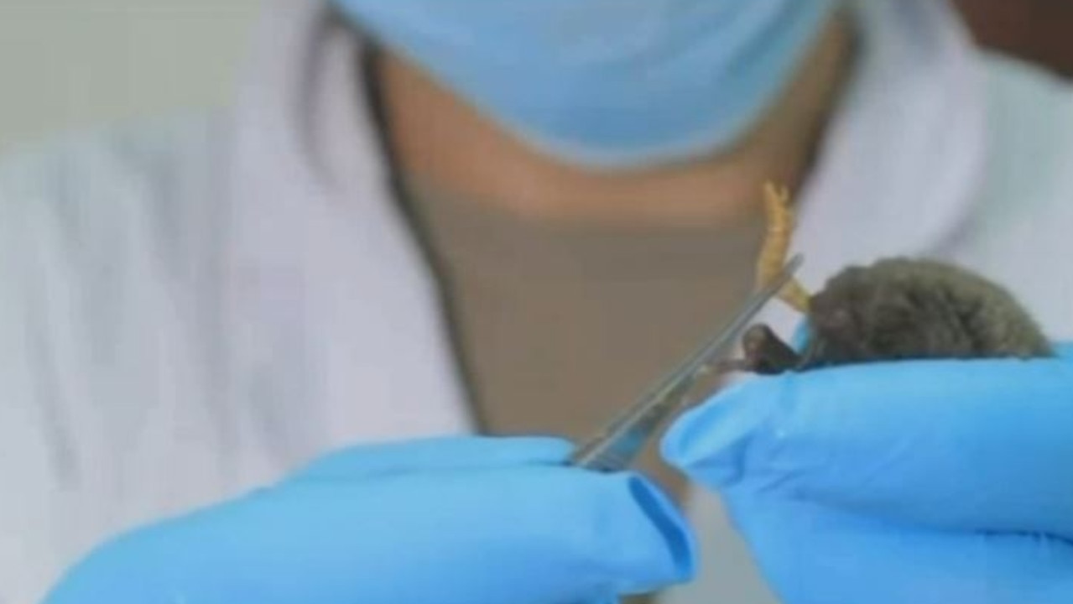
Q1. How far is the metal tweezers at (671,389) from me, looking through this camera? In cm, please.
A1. 58.7 cm.

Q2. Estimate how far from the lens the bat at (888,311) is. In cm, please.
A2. 59.4 cm.

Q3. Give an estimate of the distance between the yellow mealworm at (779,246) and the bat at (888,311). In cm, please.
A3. 3.8 cm.

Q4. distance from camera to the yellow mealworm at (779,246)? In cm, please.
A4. 62.6 cm.

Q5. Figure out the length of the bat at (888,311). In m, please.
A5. 0.049 m.

